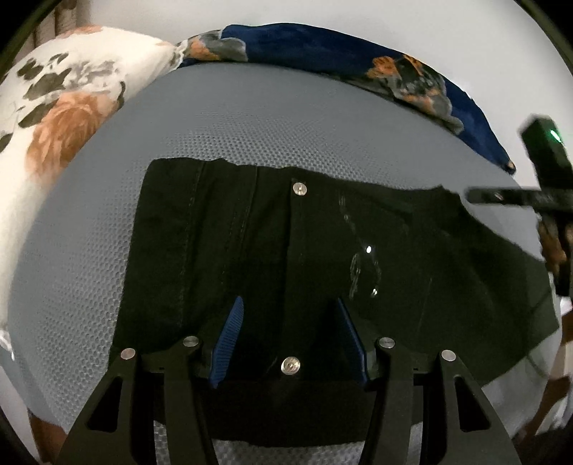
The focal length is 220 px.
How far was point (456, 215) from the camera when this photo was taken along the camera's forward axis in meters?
0.183

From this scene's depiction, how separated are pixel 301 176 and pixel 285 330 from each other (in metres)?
0.104

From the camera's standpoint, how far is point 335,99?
30.2cm

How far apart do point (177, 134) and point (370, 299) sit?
0.241m

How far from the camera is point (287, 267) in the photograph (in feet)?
0.407

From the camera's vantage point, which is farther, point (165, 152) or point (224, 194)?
point (165, 152)

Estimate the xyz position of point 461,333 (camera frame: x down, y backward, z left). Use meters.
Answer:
(0.074, -0.124, -0.142)

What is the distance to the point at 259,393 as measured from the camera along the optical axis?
0.092 metres

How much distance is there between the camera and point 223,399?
0.088 meters

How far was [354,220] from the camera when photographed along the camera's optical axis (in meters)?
0.148

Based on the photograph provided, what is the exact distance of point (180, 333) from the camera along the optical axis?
0.097 m

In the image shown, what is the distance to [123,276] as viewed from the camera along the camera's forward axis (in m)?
0.124

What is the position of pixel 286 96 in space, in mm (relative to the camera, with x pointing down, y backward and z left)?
(-214, -275, -1)

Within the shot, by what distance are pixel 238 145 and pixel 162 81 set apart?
0.268 metres

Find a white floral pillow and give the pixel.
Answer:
(60, 100)

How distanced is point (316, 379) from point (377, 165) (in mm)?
224

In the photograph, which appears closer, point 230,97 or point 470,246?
point 470,246

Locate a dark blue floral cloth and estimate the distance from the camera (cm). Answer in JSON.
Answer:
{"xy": [343, 60], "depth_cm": 31.4}

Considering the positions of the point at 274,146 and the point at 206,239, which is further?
the point at 274,146
